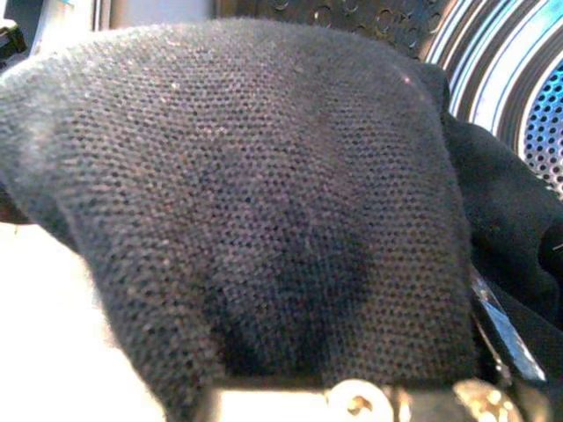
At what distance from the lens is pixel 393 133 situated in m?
0.063

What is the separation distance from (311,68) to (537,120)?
1.800ft

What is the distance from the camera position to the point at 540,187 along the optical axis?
0.116 meters

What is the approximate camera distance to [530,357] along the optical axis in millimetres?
66

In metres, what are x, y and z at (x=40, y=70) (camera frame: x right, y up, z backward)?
(-0.045, 0.025, -0.066)

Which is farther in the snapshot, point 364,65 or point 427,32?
point 427,32

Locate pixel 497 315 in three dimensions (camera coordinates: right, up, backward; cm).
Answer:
(4.2, -2.1, -6.9)

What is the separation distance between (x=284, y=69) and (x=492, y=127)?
1.714 feet

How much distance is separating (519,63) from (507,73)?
0.060ft

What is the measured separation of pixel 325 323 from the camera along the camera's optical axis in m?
0.061

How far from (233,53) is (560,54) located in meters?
0.572

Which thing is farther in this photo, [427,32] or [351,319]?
[427,32]

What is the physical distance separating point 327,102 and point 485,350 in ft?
0.181

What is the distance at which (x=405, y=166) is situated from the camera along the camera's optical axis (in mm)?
61

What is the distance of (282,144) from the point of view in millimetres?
58

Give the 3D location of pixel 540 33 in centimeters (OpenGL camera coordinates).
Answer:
(33.3, 22.3, -45.5)

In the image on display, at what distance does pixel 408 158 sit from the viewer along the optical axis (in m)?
0.062

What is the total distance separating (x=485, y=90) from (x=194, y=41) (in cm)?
51.8

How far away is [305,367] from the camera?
0.063 metres

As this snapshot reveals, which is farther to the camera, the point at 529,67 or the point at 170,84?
the point at 529,67

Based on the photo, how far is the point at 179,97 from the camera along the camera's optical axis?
0.062 metres
